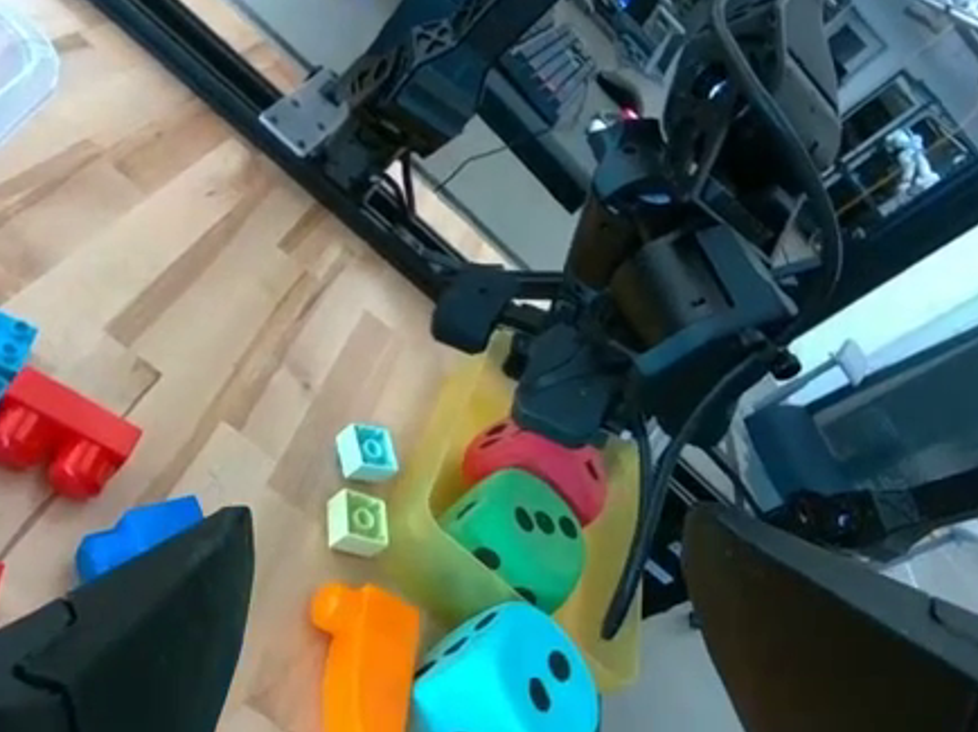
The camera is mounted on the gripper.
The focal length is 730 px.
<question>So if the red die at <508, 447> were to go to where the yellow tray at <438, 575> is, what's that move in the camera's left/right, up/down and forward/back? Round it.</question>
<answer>5 cm left; 7 cm down; 5 cm back</answer>
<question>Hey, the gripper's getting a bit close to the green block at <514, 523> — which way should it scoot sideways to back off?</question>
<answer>left</answer>
